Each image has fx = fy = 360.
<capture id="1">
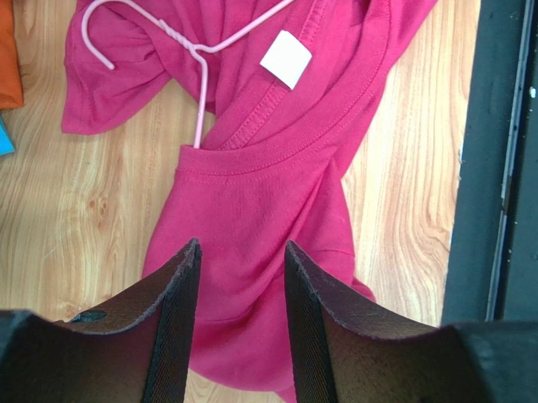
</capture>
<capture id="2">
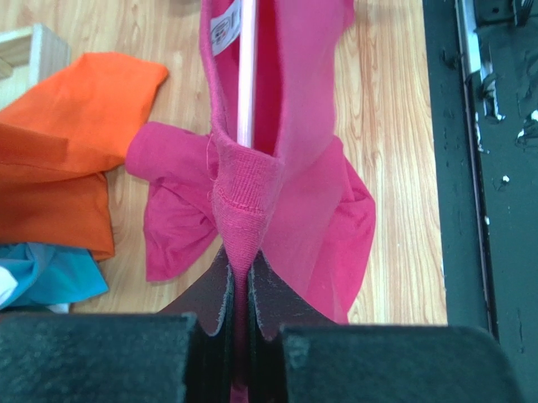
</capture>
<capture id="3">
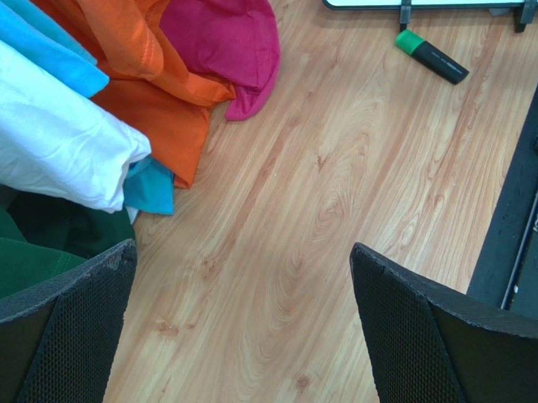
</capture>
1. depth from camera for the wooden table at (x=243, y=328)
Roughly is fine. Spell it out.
four hundred eighteen millimetres
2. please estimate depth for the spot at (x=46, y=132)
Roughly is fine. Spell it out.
two hundred sixteen millimetres
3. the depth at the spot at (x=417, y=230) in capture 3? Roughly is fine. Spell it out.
four hundred twenty-seven millimetres
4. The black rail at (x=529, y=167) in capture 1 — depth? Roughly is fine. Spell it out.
two hundred sixty-seven millimetres
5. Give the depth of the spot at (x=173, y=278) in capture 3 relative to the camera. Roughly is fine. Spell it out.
four hundred fifty-three millimetres
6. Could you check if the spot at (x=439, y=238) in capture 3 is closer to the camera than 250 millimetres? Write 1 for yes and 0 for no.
0
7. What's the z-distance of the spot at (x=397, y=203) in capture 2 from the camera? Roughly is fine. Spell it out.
three hundred seventy-three millimetres
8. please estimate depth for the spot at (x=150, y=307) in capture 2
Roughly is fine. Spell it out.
three hundred ninety-six millimetres
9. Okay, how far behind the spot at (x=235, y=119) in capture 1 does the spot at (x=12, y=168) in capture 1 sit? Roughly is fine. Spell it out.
fifty-five millimetres
